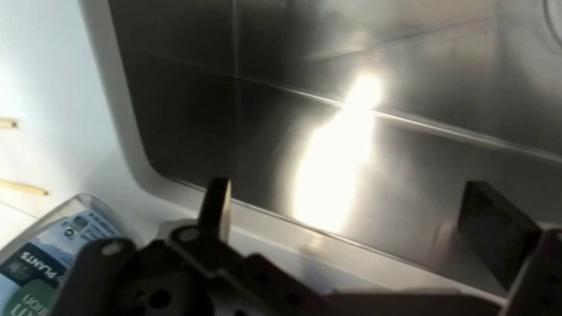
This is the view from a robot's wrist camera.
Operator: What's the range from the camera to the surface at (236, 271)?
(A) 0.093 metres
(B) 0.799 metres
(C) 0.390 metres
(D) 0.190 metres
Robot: A
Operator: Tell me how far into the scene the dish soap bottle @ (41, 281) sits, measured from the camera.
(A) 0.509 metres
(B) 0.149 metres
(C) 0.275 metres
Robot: C
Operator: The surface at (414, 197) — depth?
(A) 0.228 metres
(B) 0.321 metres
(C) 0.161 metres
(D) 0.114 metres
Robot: B
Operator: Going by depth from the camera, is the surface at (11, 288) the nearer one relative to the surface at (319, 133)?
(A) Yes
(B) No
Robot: A
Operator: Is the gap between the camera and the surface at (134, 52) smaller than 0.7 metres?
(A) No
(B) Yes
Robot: B
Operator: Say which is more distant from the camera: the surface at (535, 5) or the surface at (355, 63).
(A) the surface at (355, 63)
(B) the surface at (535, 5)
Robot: A
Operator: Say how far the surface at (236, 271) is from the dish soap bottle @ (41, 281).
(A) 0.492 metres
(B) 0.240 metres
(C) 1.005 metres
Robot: B
